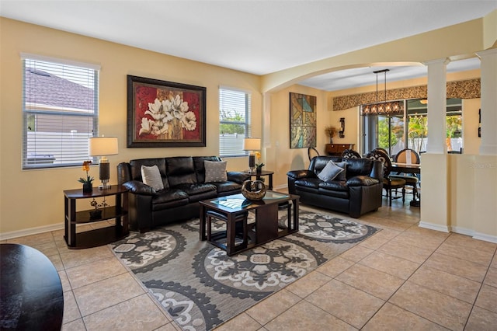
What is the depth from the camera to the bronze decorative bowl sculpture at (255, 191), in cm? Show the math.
Opposite edges: (241, 190), (266, 190)
Real size parallel to the image plane ≈ 31.8 cm
Apparent size = 266 − 241 = 25 px
Focal length ≈ 270 px
Depth = focal length × real size / apparent size = 270 × 31.8 / 25 = 343.4 cm
